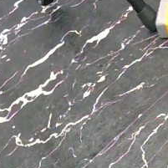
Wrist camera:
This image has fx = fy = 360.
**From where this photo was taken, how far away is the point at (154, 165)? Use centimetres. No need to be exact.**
28 cm.

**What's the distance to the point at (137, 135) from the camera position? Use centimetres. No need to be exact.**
31 cm.

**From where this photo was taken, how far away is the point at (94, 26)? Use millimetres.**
442 mm.

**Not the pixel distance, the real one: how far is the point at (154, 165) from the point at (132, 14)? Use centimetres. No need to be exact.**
20 cm.

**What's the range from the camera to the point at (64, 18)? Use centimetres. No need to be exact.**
48 cm.

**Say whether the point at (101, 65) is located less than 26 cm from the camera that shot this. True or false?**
False.

